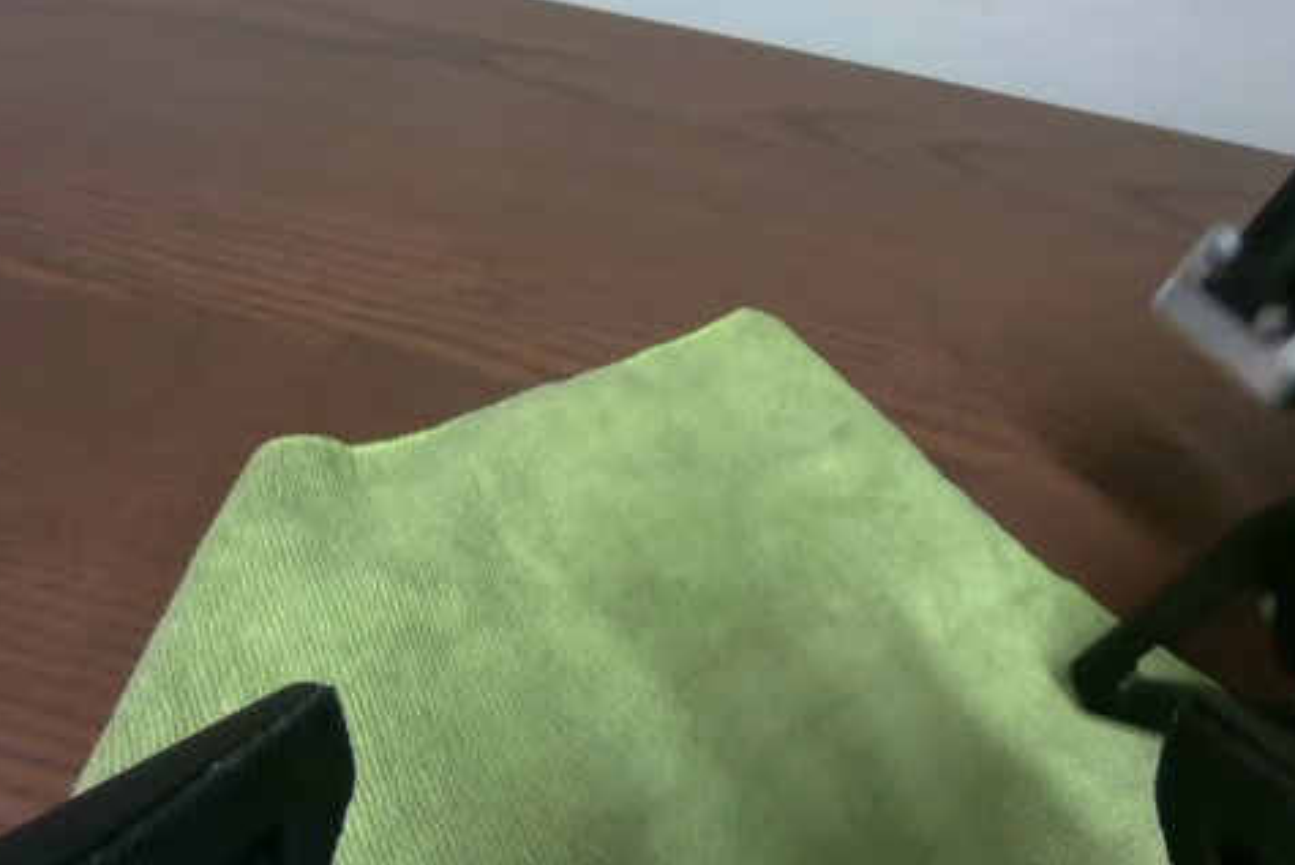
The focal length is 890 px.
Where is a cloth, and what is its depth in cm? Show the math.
Location: (691, 642)
Endpoints: (167, 611), (1102, 611)
Size in the image = 1102 - 167 = 935 px
Real size ≈ 26.6 cm
Distance = focal length · real size / size in the image = 890 · 26.6 / 935 = 25.3 cm
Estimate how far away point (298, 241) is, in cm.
35.9
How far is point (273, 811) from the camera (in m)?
0.082
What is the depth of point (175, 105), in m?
0.417
